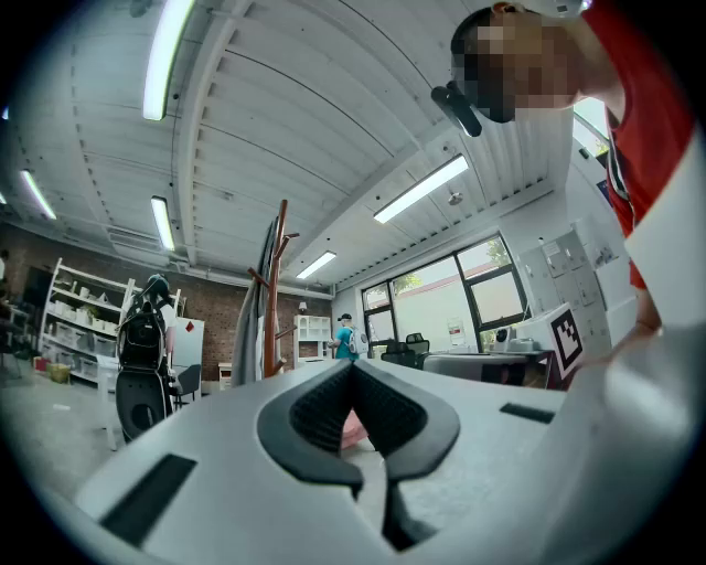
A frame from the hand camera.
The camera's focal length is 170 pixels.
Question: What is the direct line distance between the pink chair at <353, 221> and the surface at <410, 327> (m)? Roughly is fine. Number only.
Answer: No pink chair in this image.

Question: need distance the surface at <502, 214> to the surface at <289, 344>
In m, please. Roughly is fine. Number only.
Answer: 5.0

